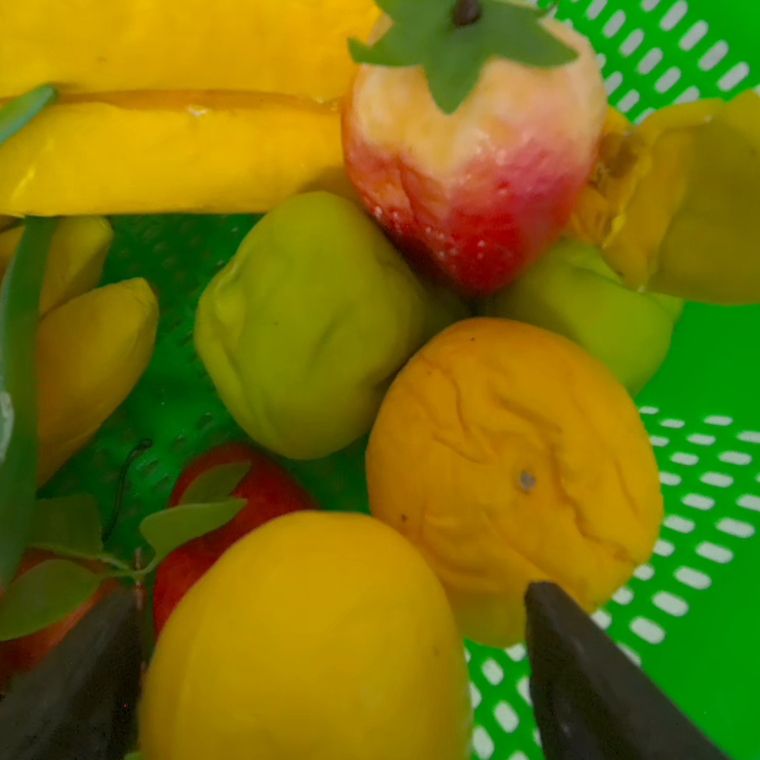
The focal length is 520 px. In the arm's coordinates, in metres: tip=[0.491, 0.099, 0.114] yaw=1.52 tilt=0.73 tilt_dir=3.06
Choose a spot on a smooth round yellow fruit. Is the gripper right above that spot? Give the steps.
Smooth round yellow fruit: pixel (301, 669)
Where the gripper would land: (320, 611)
Error right in the picture ≈ -0.003 m
Error up in the picture ≈ -0.002 m
Picture right, in the arm's axes = (cos(yaw), sin(yaw)) = (cos(1.52), sin(1.52)) = (0.051, 0.999)
Picture up, in the arm's axes = (-sin(yaw), cos(yaw)) = (-0.999, 0.051)
Move = error right * picture right + error up * picture up = -0.003 * (0.051, 0.999) + (-0.002) * (-0.999, 0.051) = (0.002, -0.003) m
New position = tip + move = (0.491, 0.099) + (0.002, -0.003) = (0.493, 0.096) m
Distance to move = sqrt(0.002^2 + (-0.003)^2) = 0.004 m
Lined up (within 0.02 m)? 0.004 < 0.02, so yes
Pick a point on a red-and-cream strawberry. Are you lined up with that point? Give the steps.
Red-and-cream strawberry: pixel (477, 168)
Where the gripper would land: (320, 611)
Error right in the picture ≈ 0.030 m
Error up in the picture ≈ 0.076 m
Picture right, in the arm's axes = (cos(yaw), sin(yaw)) = (cos(1.52), sin(1.52)) = (0.051, 0.999)
Picture up, in the arm's axes = (-sin(yaw), cos(yaw)) = (-0.999, 0.051)
Move = error right * picture right + error up * picture up = 0.030 * (0.051, 0.999) + 0.076 * (-0.999, 0.051) = (-0.074, 0.034) m
New position = tip + move = (0.491, 0.099) + (-0.074, 0.034) = (0.417, 0.133) m
Distance to move = sqrt((-0.074)^2 + 0.034^2) = 0.081 m
Lined up (within 0.02 m)? 0.081 >= 0.02, so no
